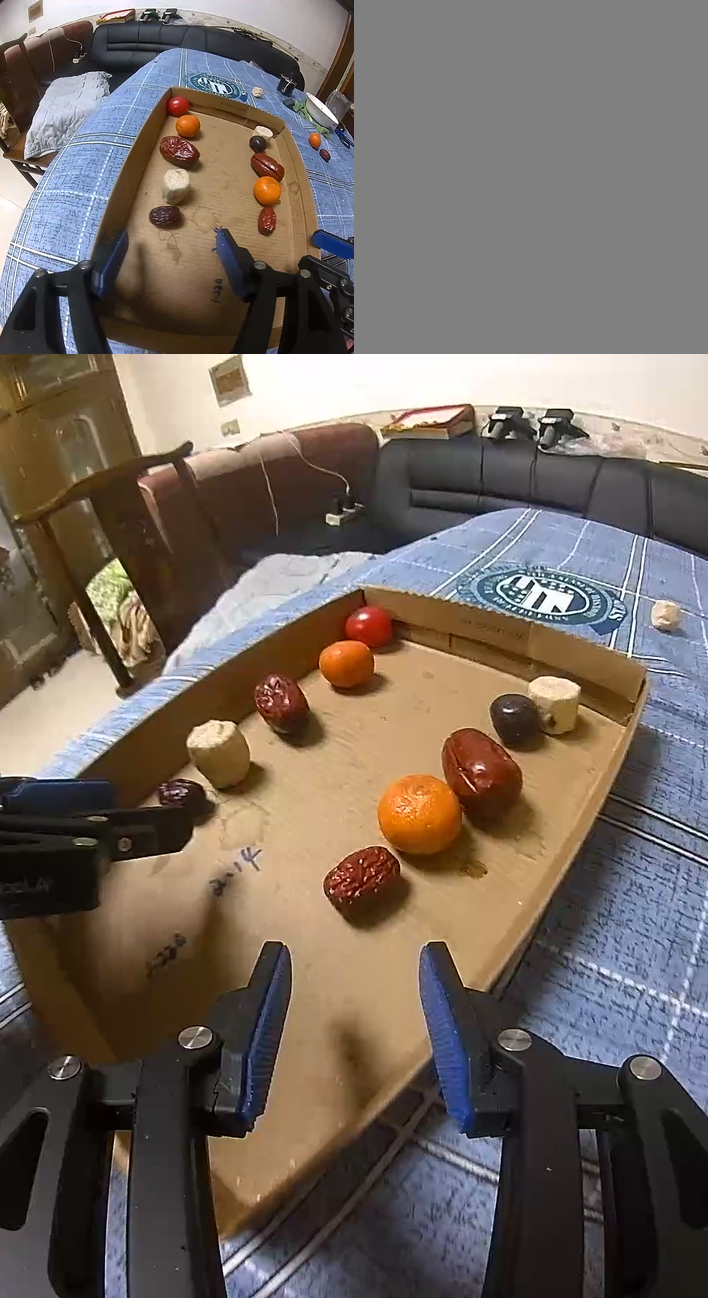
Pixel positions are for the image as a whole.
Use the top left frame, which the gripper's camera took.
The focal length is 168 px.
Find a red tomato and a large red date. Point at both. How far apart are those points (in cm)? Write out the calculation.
Red tomato: pixel (178, 106), depth: about 21.7 cm
Large red date: pixel (179, 151), depth: about 16.6 cm
Difference in the image plane: about 7.9 cm
Depth difference = 21.7 - 16.6 = 5.1 cm
Total distance = sqrt(difference in the image plane^2 + depth difference^2) = sqrt(7.9^2 + 5.1^2) = 9.4 cm
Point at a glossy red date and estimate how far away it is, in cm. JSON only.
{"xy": [267, 167], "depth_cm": 17.3}
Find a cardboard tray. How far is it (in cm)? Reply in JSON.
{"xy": [130, 174], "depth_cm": 14.9}
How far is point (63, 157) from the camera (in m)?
0.17
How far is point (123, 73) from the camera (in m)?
1.00
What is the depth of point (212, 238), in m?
0.14
